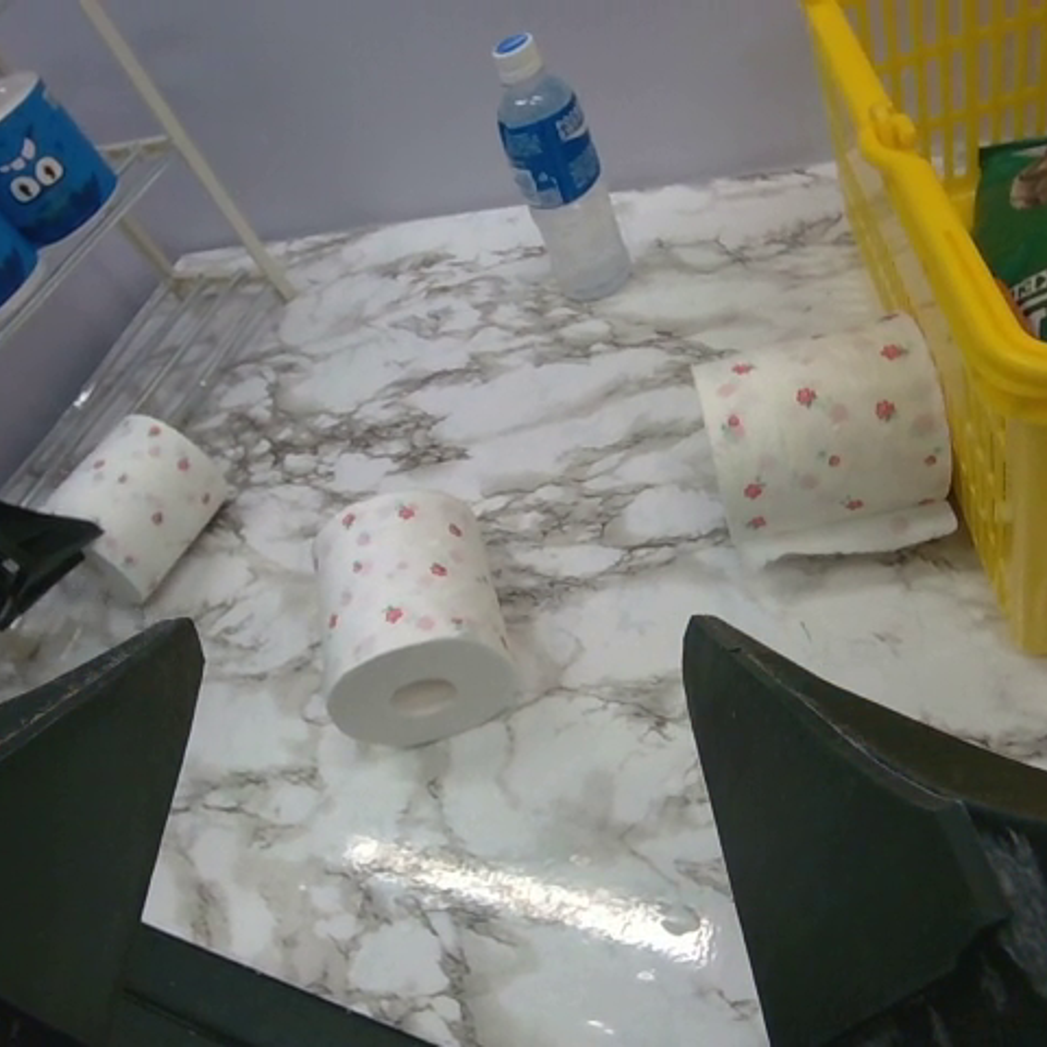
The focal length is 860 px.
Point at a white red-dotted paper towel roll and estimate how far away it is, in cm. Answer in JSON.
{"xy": [147, 485], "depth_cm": 64.9}
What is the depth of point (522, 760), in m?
0.497
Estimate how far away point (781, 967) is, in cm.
10.4
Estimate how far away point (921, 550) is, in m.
0.480
